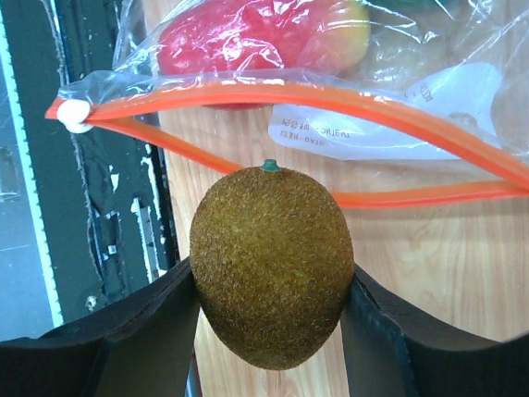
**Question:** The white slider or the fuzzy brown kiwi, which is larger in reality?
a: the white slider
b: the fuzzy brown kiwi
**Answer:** b

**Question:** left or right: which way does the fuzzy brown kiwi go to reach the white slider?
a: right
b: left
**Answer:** b

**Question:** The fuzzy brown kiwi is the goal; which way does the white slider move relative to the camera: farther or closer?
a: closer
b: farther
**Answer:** a

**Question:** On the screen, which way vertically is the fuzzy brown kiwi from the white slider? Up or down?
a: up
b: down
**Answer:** b

